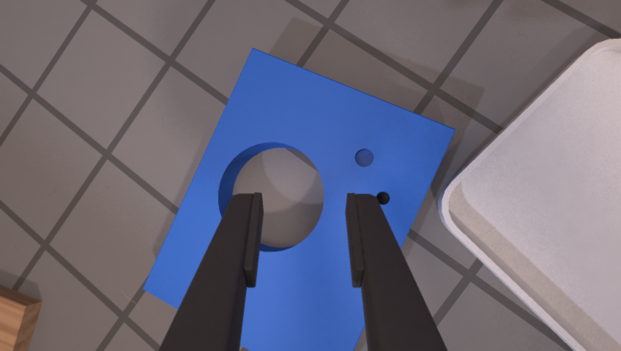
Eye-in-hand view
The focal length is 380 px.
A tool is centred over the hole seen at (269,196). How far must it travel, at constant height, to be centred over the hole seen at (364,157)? About 42 mm
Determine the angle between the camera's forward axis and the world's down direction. About 11°
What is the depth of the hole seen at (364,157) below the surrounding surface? About 5 mm
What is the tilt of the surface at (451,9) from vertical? About 90°
